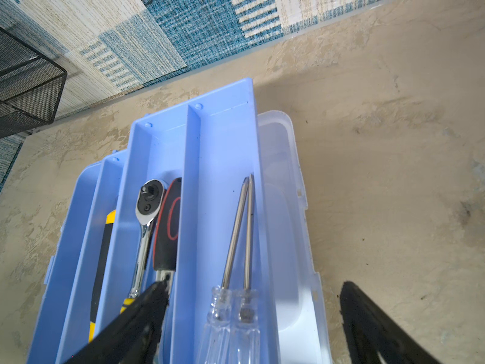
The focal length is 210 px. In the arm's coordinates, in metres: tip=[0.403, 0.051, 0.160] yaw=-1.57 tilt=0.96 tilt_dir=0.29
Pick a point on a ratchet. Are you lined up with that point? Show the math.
Ratchet: at (146, 220)
Where the gripper would land if lowered straight down: (265, 294)
Gap right in the image: about -0.098 m
Gap up in the image: about 0.048 m
Image right, in the arm's axes = (cos(yaw), sin(yaw)) = (cos(-1.57), sin(-1.57)) = (0.001, -1.000)
Image up, in the arm's axes = (-sin(yaw), cos(yaw)) = (1.000, 0.001)
Move = gap right * image right + gap up * image up = -0.098 * (0.001, -1.000) + 0.048 * (1.000, 0.001) = (0.048, 0.098) m
Goal = tip + move = (0.403, 0.051) + (0.048, 0.098) = (0.451, 0.149) m
Length of the move = sqrt(0.048^2 + 0.098^2) = 0.109 m
Lined up (within 0.02 m)? 0.109 >= 0.02, so no
